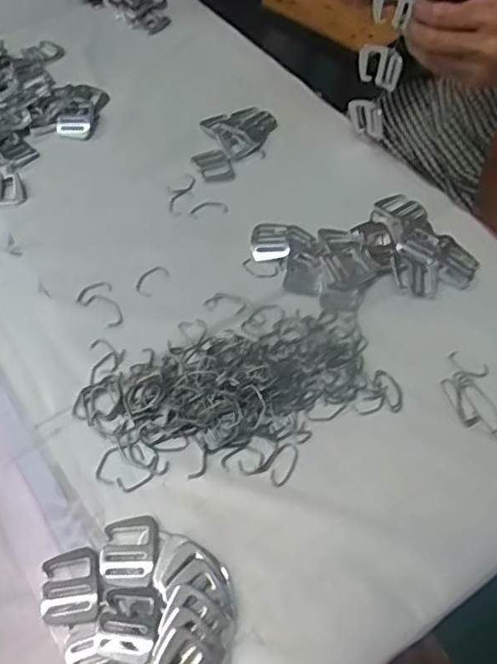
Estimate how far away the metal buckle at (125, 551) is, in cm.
40.5
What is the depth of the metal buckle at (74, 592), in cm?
39.0
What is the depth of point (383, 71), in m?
0.575
